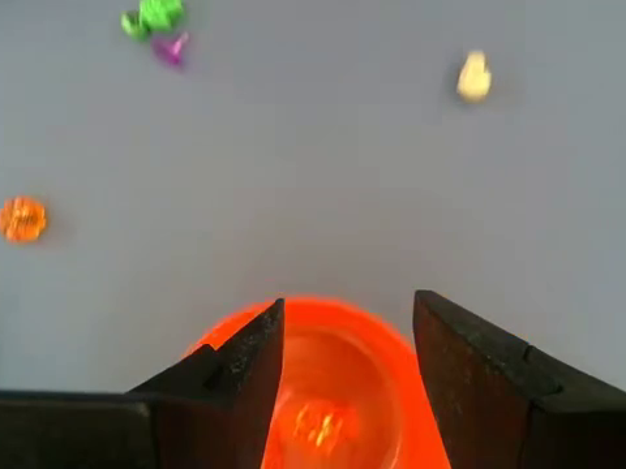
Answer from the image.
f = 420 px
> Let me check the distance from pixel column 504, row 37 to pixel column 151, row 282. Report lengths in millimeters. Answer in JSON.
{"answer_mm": 235}
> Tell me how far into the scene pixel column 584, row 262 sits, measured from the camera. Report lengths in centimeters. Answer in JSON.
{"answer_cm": 21.9}
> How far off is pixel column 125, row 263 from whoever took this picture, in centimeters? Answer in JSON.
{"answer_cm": 22.2}
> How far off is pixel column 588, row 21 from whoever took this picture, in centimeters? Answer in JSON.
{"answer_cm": 23.8}
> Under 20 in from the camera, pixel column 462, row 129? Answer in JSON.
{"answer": true}
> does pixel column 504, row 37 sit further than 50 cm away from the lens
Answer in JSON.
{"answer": false}
